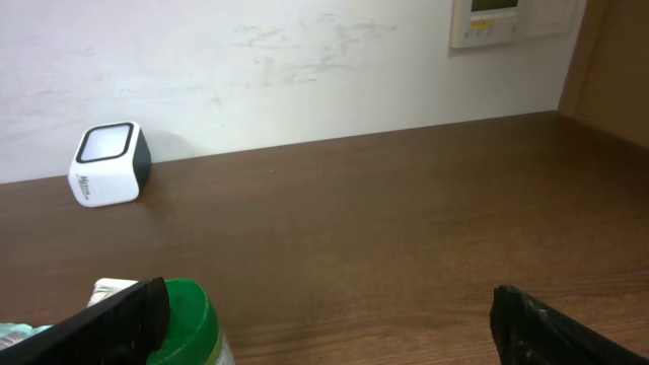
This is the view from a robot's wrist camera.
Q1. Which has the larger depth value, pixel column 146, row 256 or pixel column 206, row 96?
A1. Pixel column 206, row 96

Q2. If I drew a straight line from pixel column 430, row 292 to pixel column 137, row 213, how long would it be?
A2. ~40.4 cm

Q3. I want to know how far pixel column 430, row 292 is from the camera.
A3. ~30.4 cm

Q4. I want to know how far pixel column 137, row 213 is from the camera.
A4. ~46.9 cm

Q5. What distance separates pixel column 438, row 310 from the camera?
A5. ~28.6 cm

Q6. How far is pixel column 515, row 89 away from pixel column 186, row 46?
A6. ~60.9 cm

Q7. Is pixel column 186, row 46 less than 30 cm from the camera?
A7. Nope

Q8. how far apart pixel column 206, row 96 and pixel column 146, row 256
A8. ~29.8 cm

